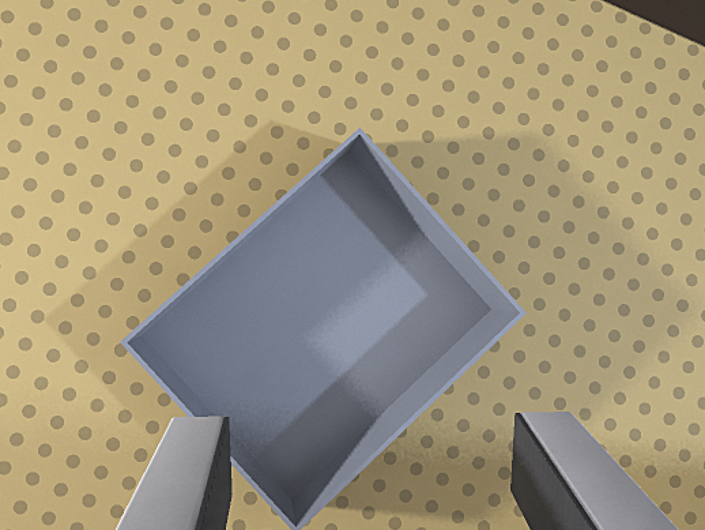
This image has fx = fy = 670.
In the left-right direction, the tray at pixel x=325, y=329 is displaced from the claw by two millimetres left.
The lateral and vertical move bringing the gripper in line with the spot at pixel x=603, y=120 is one hundred forty-two millimetres right and forty-seven millimetres up.
The forward offset of the tray from the gripper's fingertips along the gripper's axis is two hundred nine millimetres.
